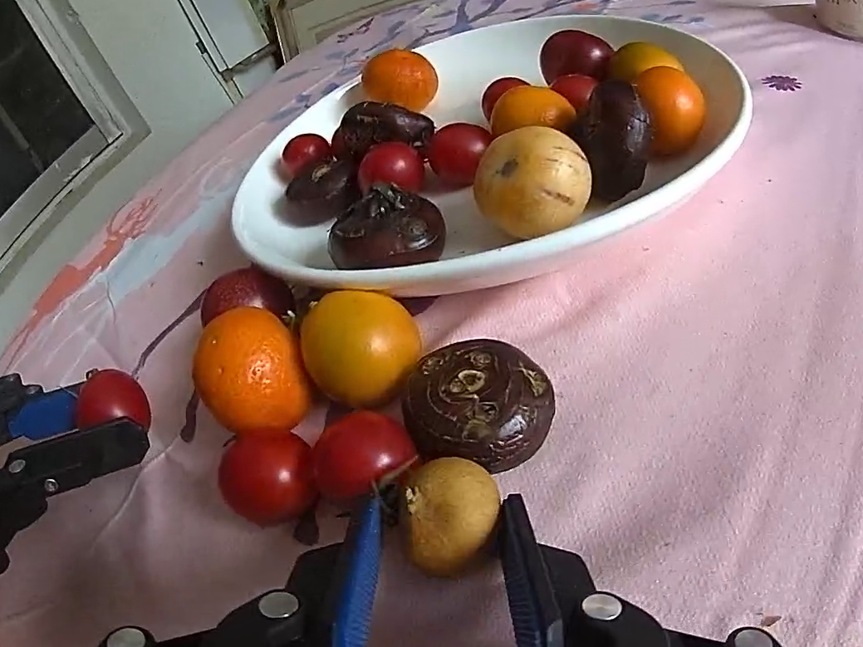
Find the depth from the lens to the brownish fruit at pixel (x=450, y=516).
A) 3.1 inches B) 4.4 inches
B
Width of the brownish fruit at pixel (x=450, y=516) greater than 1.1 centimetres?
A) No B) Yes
B
